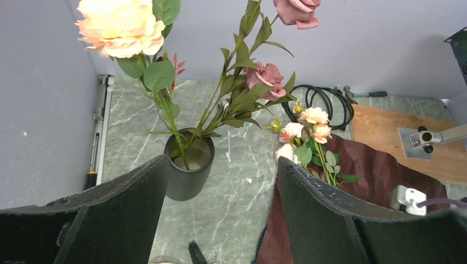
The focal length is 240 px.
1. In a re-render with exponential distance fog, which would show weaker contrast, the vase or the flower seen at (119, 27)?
the vase
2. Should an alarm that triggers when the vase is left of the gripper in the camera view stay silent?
no
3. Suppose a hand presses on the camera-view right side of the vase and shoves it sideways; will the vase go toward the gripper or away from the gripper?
away from the gripper
